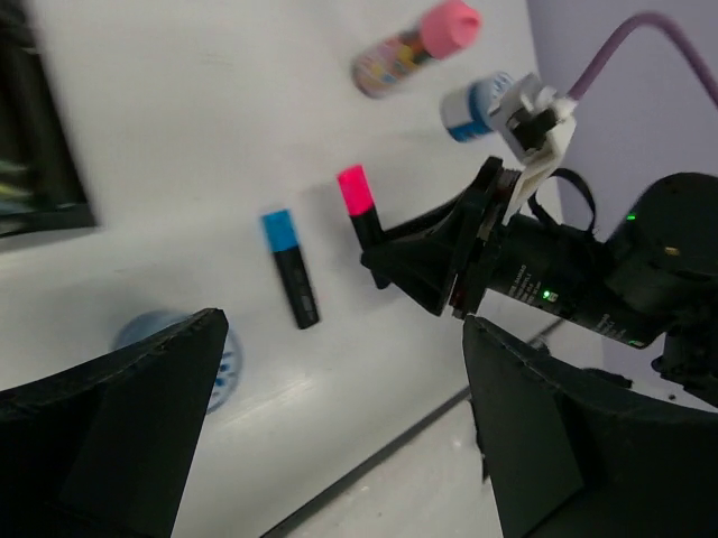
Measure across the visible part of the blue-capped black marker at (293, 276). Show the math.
Physical size ≈ 10.2 cm
Edge pixels: (274, 213), (309, 327)
Size in the image = √((309 − 274)² + (327 − 213)²) = 119 px
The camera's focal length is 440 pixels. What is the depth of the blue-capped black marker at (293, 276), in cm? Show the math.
Depth = focal length × physical size / size in the image = 440 × 10.2 / 119 = 37.7 cm
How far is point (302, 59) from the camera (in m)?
0.407
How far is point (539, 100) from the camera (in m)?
0.248
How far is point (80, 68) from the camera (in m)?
0.291
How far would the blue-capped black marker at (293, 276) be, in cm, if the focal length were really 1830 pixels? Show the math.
Depth = focal length × physical size / size in the image = 1830 × 10.2 / 119 = 156.9 cm
